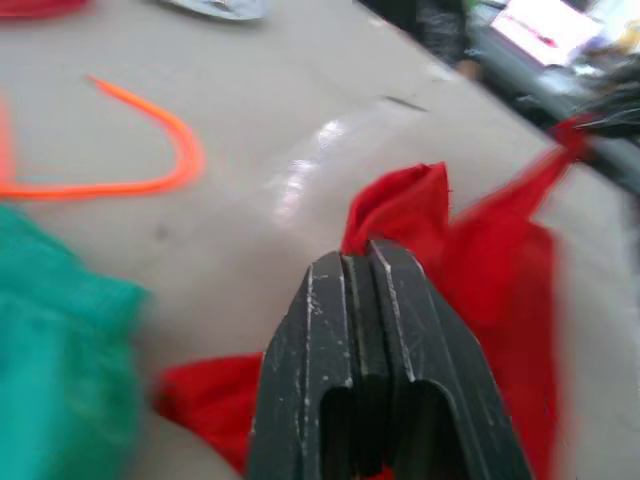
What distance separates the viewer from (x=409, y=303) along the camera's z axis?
6.5cm

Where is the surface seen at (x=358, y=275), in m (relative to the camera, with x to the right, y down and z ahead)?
(0.007, 0.007, 0.075)

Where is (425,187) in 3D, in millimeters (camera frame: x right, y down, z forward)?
(33, -16, 125)

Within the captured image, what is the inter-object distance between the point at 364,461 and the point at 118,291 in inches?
6.00

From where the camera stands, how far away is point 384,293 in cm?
6.7

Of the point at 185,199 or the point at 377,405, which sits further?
the point at 185,199

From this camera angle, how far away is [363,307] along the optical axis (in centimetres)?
6.8

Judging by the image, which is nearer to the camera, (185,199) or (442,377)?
(442,377)

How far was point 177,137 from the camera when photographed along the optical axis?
301mm

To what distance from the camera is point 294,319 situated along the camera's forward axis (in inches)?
2.59

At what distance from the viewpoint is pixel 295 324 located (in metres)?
0.065

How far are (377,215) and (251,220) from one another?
0.180m

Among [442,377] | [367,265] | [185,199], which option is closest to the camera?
[442,377]

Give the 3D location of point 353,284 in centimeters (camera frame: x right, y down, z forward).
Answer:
(0.6, 0.8, 7.2)

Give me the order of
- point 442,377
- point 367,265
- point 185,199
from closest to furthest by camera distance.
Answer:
1. point 442,377
2. point 367,265
3. point 185,199

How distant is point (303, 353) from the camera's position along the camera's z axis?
0.059m

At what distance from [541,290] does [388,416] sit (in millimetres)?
326

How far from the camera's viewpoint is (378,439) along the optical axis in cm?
6.2

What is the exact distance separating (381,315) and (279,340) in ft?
0.057

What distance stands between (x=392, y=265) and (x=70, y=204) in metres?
0.216

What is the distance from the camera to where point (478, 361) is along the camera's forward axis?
0.193 ft

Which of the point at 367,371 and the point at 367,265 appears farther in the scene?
the point at 367,265

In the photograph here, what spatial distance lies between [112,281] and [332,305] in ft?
0.499
